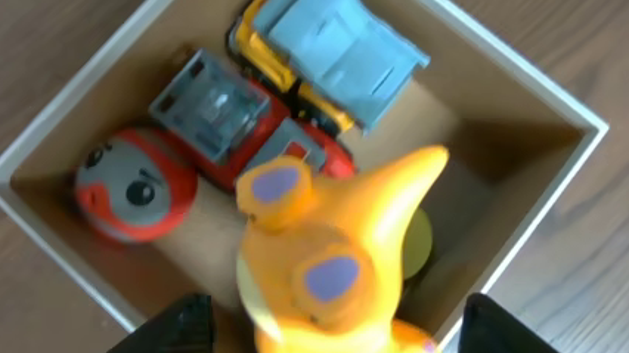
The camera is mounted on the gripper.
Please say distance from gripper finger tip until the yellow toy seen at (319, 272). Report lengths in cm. 5.6 cm.
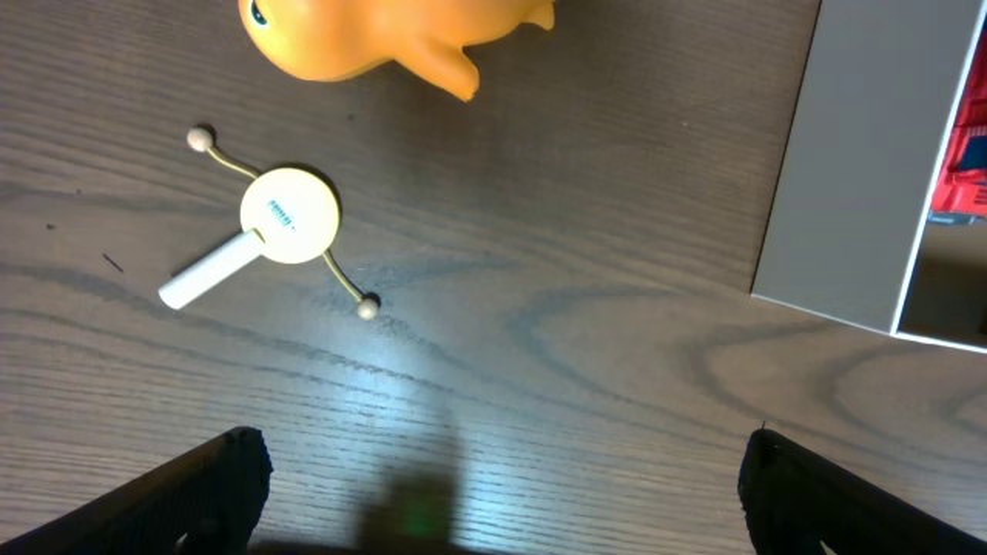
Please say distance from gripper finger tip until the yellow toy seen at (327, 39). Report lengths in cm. 19.0 cm.
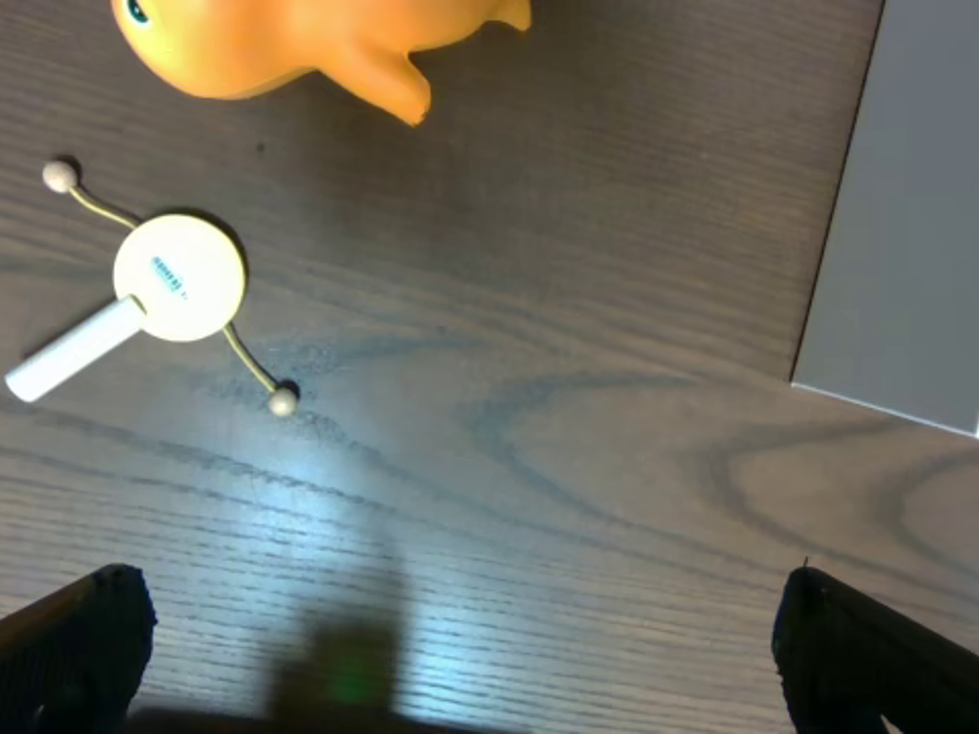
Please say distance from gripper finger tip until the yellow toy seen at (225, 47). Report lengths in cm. 19.1 cm.
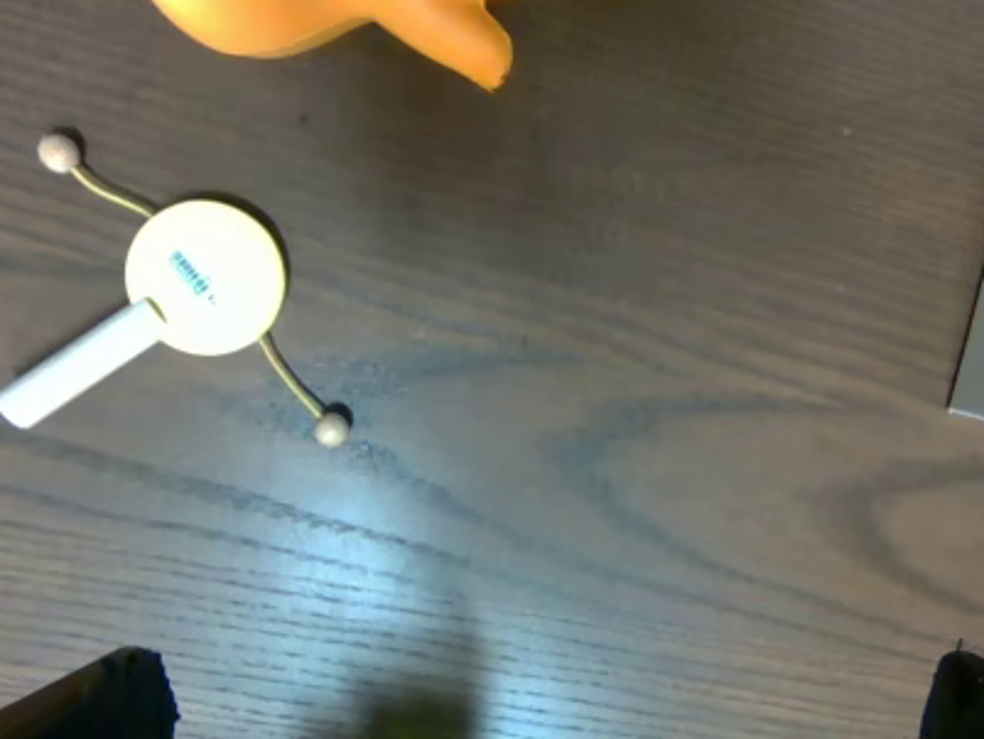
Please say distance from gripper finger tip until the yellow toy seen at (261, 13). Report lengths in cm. 19.4 cm.
